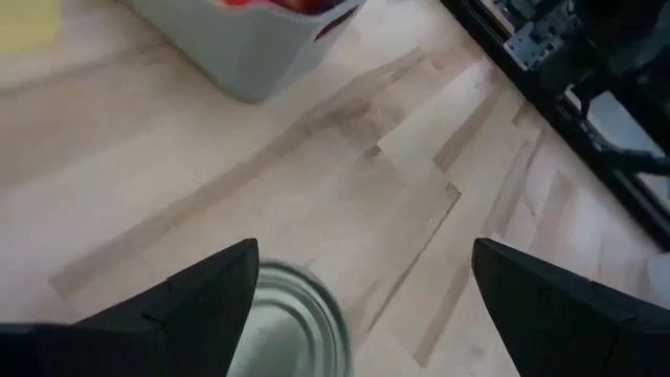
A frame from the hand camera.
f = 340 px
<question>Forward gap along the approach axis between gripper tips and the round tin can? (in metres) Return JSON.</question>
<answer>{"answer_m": 0.049}</answer>
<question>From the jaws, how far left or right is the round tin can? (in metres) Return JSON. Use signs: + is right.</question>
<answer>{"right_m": -0.034}</answer>
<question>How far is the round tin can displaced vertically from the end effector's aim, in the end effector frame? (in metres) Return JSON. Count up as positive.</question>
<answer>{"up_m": -0.084}</answer>
